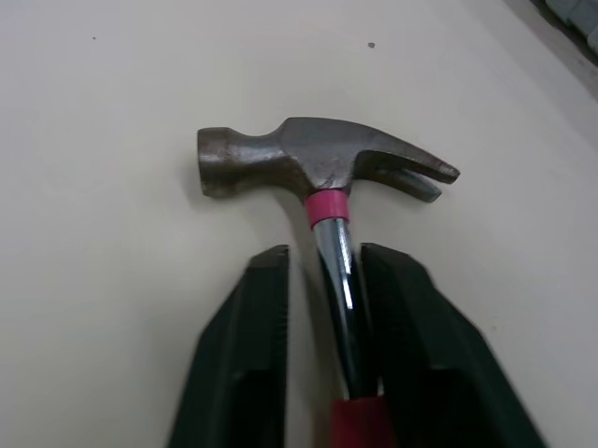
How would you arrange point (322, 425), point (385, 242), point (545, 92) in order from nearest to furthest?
point (322, 425) < point (385, 242) < point (545, 92)

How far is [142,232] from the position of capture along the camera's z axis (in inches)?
4.03

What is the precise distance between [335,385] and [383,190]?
57 millimetres

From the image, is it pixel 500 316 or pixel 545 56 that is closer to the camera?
pixel 500 316

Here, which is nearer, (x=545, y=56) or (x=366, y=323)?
(x=366, y=323)

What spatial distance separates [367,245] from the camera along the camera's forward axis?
99 mm

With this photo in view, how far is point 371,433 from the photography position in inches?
2.93

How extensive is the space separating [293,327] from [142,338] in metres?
0.037

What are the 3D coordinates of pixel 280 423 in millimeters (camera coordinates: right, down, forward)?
(-3, 36, 66)

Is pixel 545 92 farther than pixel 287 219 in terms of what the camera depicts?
Yes

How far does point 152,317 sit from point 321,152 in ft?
0.208

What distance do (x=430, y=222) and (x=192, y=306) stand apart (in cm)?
7.1

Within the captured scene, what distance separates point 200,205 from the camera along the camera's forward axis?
0.350ft

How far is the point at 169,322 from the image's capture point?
91 mm

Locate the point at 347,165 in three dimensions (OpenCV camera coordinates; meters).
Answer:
(0.014, -0.017, 0.106)

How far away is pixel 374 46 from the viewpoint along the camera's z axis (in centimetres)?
14.1

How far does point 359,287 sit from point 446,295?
0.025 metres

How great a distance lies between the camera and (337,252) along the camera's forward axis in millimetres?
96

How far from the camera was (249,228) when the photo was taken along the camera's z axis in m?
0.104

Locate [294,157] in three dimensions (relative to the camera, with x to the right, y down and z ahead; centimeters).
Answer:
(-0.1, -1.9, 10.4)

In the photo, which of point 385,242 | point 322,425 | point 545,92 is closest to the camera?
point 322,425

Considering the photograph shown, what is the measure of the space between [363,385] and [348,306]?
0.058ft

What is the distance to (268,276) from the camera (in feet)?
0.247
